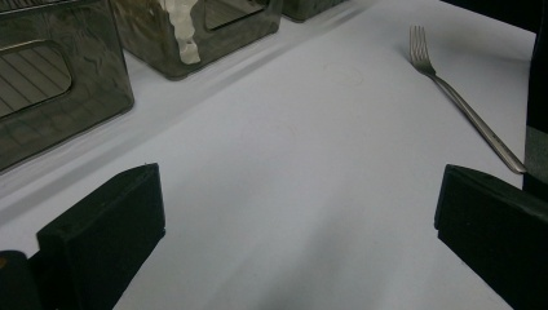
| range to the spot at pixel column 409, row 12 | 16 inches |
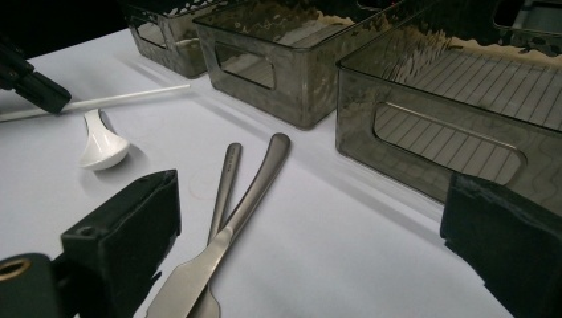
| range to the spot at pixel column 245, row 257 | 7 inches |
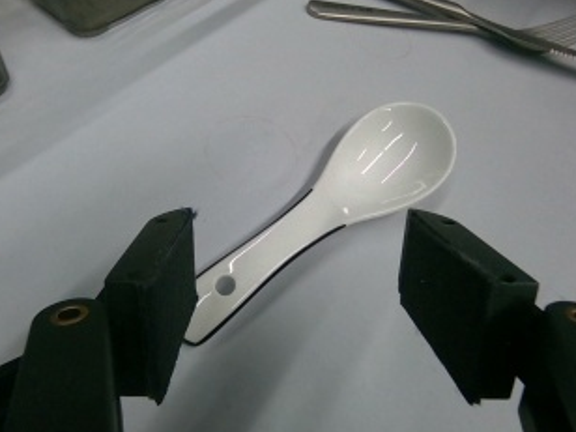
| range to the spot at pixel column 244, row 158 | 7 inches |
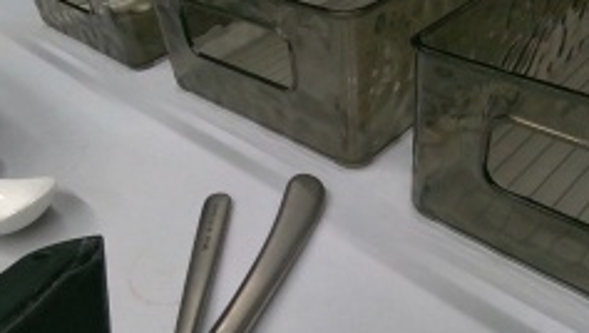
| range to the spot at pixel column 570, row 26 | 11 inches |
